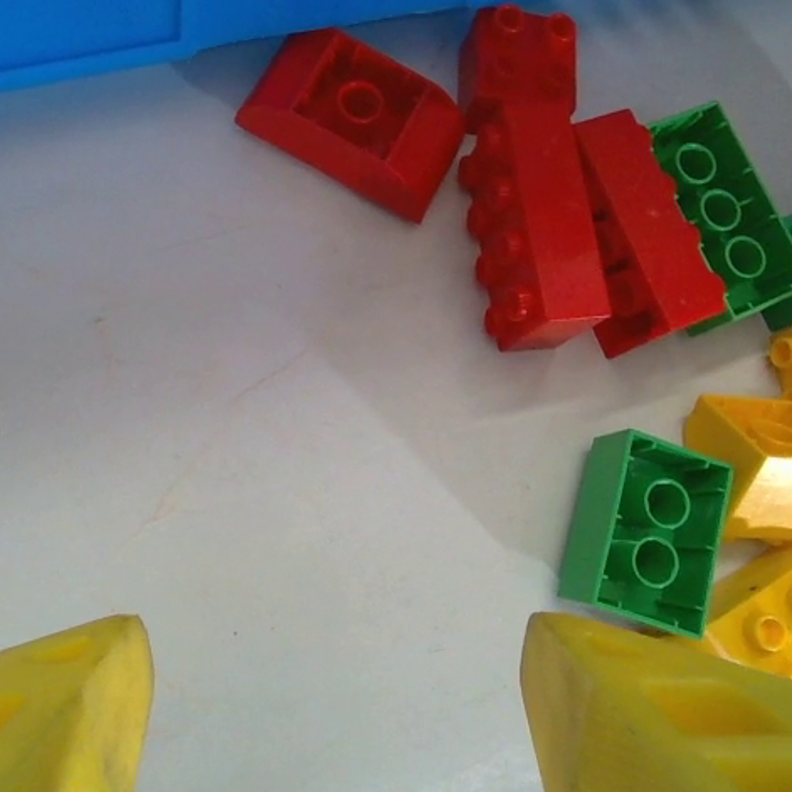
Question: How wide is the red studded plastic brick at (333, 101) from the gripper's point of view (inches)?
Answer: That'd be about 1.4in.

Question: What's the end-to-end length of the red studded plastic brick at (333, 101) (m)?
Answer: 0.058m.

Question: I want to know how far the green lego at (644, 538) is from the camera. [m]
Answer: Close to 0.172m.

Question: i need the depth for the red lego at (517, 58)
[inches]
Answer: Estimated at 7.7in.

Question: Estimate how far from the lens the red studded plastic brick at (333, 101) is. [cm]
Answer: Depth: 18.6cm.

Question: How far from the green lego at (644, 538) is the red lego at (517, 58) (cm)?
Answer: roughly 14.3cm

